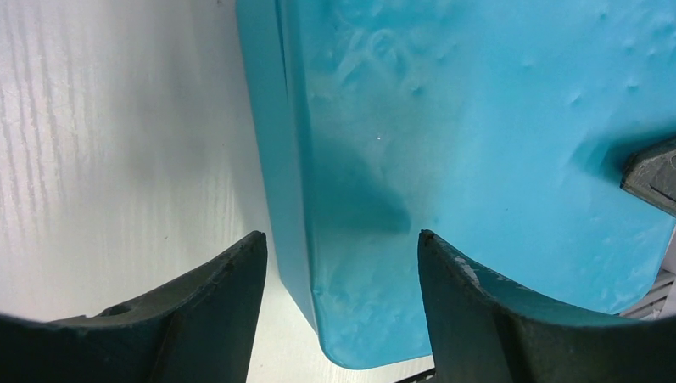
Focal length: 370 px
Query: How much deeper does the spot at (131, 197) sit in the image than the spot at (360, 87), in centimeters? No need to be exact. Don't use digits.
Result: Five centimetres.
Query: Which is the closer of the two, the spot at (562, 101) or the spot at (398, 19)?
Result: The spot at (398, 19).
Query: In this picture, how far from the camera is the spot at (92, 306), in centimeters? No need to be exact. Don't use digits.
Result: Seventeen centimetres.
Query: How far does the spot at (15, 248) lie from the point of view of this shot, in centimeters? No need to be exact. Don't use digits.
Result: Fifteen centimetres.
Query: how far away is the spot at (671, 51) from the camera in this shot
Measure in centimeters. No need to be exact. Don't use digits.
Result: Fourteen centimetres.
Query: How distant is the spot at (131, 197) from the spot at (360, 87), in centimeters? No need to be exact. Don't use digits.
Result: Twelve centimetres.
